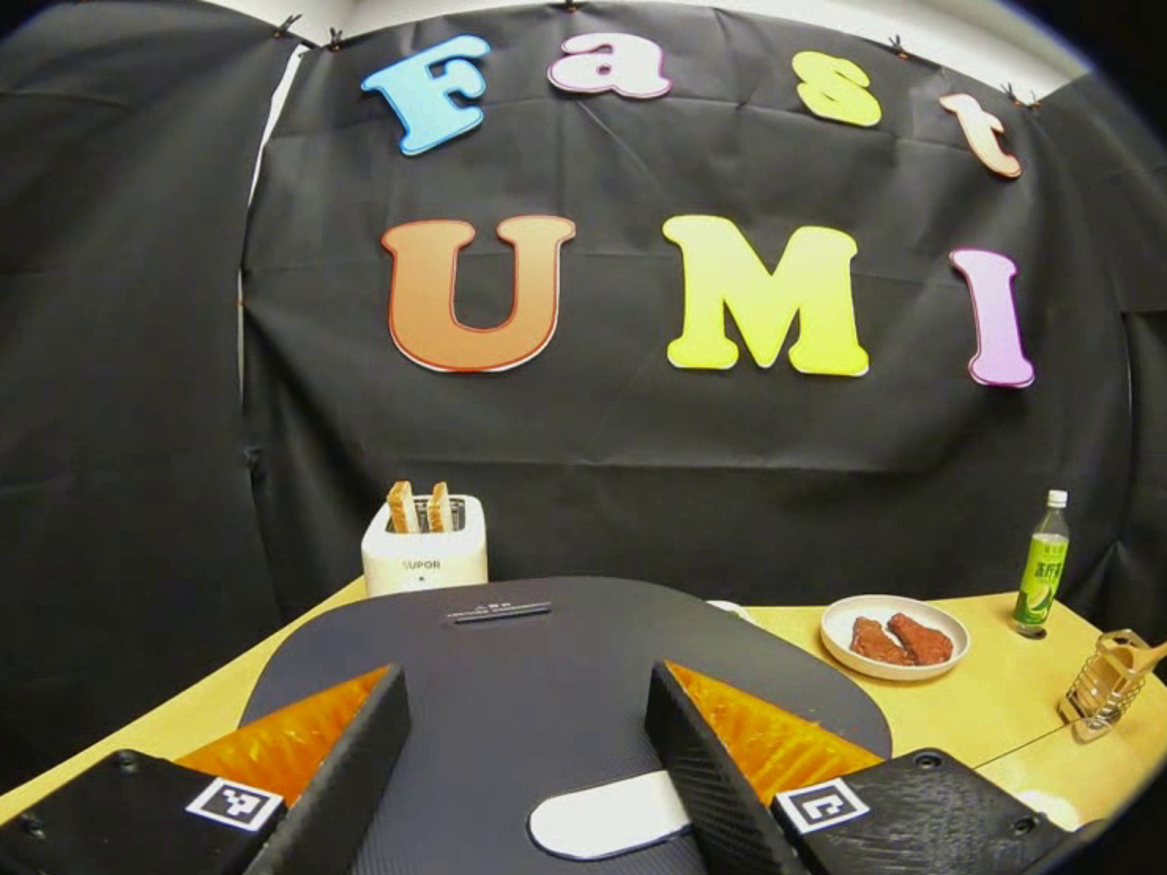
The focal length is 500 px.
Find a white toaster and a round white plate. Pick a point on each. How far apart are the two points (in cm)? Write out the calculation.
White toaster: at (425, 552), depth ≈ 44.0 cm
Round white plate: at (891, 634), depth ≈ 47.1 cm
Offset across the image ≈ 54.6 cm
Depth offset = 47.1 - 44.0 = 3.1 cm
Total distance = √(offset across the image² + depth offset²) = √(54.6² + 3.1²) = 54.7 cm
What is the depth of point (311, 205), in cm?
69.6
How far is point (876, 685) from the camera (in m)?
0.386
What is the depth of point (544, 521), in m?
0.739
